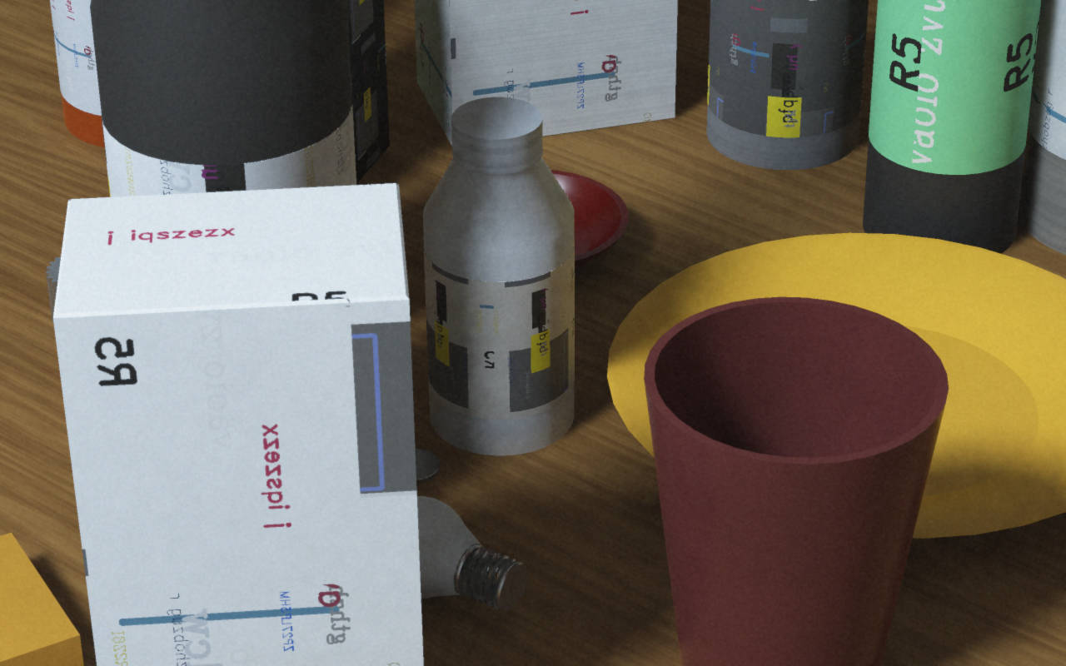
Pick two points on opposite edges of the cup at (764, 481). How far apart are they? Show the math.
Physical size ≈ 7.6 cm
Edge pixels: (657, 481), (925, 481)
Size in pixels = 925 − 657 = 268 px
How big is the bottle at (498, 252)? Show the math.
Physical size ≈ 12.4 cm
Edge pixels: (498, 96), (498, 454)
Size in pixels = 454 − 96 = 358 px
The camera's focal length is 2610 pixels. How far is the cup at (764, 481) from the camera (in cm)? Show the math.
Depth = focal length × physical size ÷ size in pixels = 2610 × 7.6 ÷ 268 = 74.0 cm
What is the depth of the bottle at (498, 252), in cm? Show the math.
Depth = focal length × physical size ÷ size in pixels = 2610 × 12.4 ÷ 358 = 90.4 cm
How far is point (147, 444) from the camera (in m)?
0.683
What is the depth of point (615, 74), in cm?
108.6
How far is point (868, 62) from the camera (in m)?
1.150
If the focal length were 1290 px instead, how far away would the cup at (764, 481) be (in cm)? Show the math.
Depth = focal length × physical size ÷ size in pixels = 1290 × 7.6 ÷ 268 = 36.6 cm
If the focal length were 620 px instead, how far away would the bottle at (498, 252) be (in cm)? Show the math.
Depth = focal length × physical size ÷ size in pixels = 620 × 12.4 ÷ 358 = 21.5 cm
